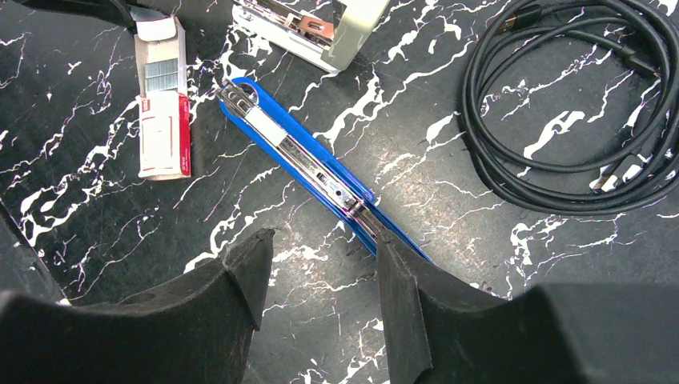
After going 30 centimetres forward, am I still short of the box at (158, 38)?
Nope
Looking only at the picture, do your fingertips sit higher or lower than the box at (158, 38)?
Lower
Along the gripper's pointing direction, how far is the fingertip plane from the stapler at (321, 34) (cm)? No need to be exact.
15
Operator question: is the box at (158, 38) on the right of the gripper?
Nope
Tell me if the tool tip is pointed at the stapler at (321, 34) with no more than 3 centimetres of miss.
Yep
